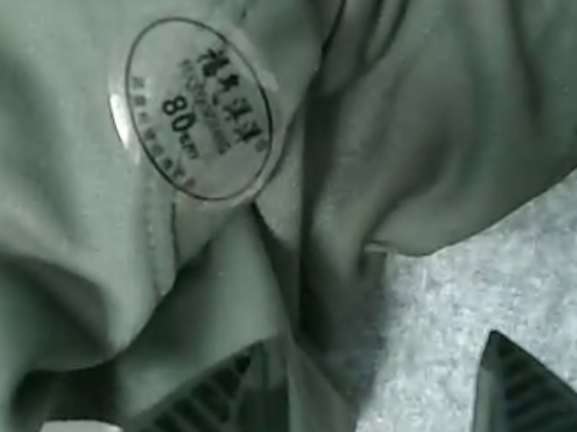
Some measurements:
**Question:** Determine the physical width of the round sticker at pixel (191, 111).
**Answer:** Approximately 21 mm

**Question:** I want to know how far the olive shirt at pixel (2, 67) is from the round sticker at pixel (191, 111).
**Answer:** Approximately 29 mm

**Question:** Work out how long the round sticker at pixel (191, 111) is.
**Answer:** Approximately 34 mm

